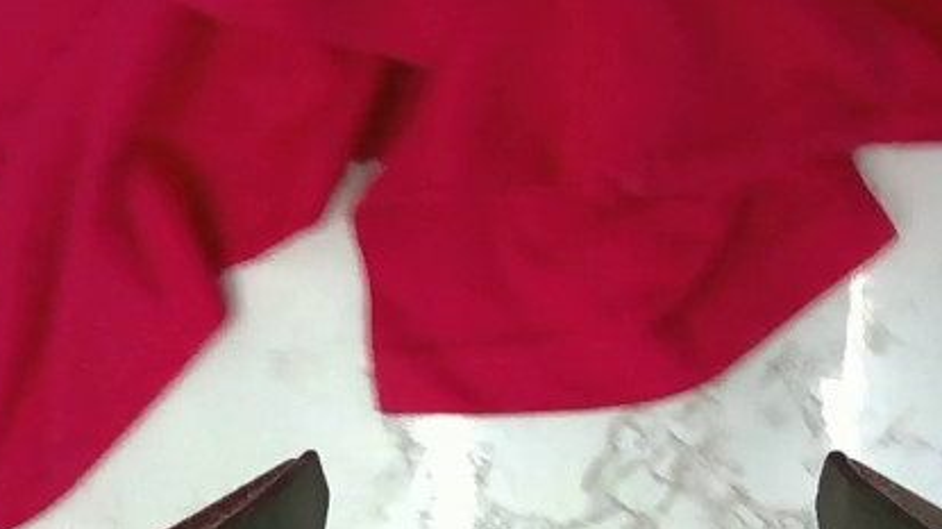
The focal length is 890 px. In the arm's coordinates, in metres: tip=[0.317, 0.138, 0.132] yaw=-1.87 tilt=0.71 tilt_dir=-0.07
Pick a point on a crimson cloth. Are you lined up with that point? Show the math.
Crimson cloth: at (616, 37)
Spot straight below the gripper: (648, 358)
Error right in the image: about -0.009 m
Error up in the image: about 0.089 m
Image right, in the arm's axes = (cos(yaw), sin(yaw)) = (cos(-1.87), sin(-1.87)) = (-0.295, -0.956)
Image up, in the arm's axes = (-sin(yaw), cos(yaw)) = (0.956, -0.295)
Move = error right * image right + error up * image up = -0.009 * (-0.295, -0.956) + 0.089 * (0.956, -0.295) = (0.088, -0.018) m
Goal = tip + move = (0.317, 0.138) + (0.088, -0.018) = (0.405, 0.120) m
Distance to move = sqrt(0.088^2 + (-0.018)^2) = 0.090 m
Lined up (within 0.02 m)? 0.090 >= 0.02, so no
